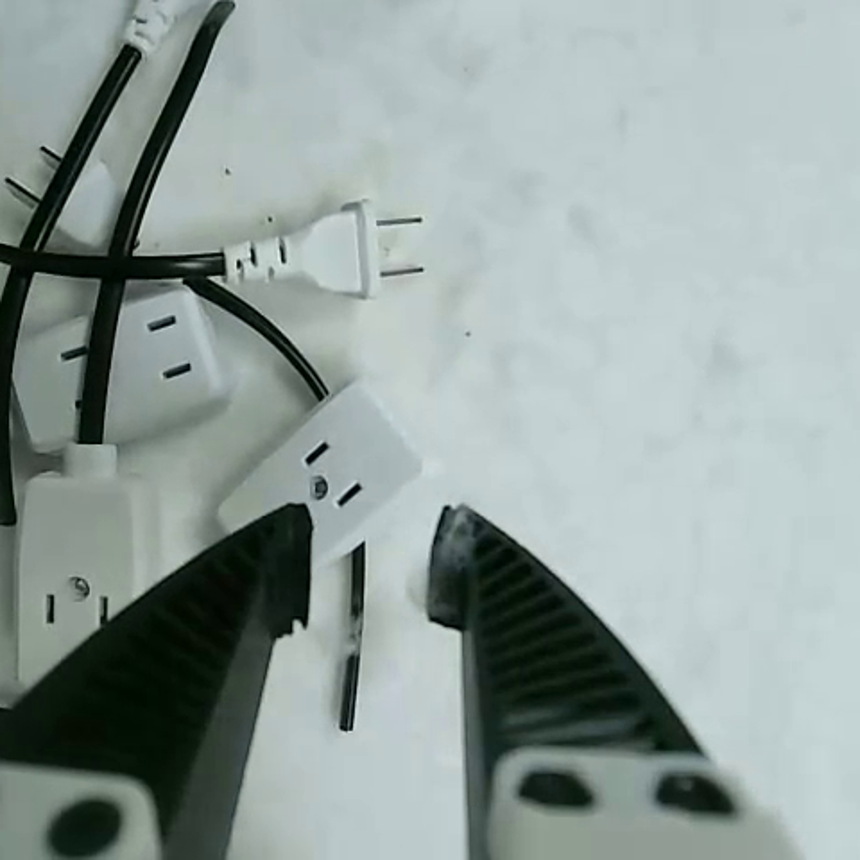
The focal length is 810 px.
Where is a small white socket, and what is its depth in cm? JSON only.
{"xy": [319, 464], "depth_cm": 17.4}
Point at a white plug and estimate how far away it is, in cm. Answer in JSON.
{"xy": [312, 255], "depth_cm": 18.8}
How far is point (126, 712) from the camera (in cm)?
8.8
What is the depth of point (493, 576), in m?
0.12
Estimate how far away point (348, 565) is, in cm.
19.6
